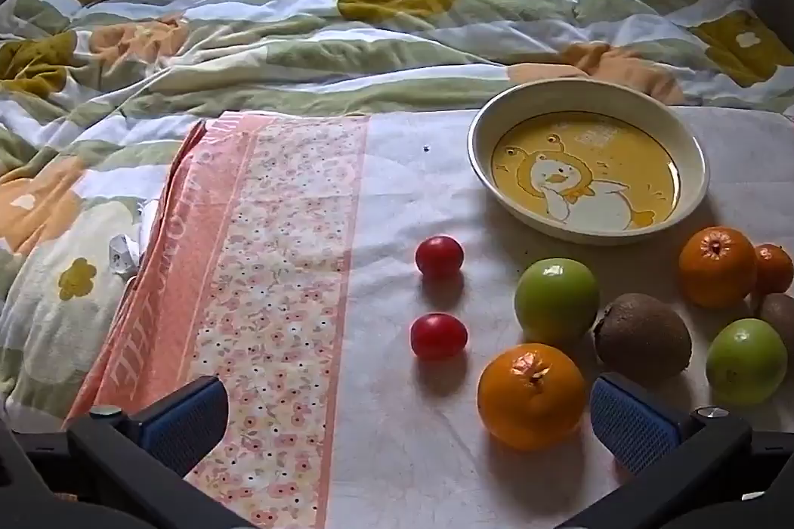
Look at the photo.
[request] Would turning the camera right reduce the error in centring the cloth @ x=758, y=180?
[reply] Yes.
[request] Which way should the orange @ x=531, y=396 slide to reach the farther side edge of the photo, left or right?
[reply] Left.
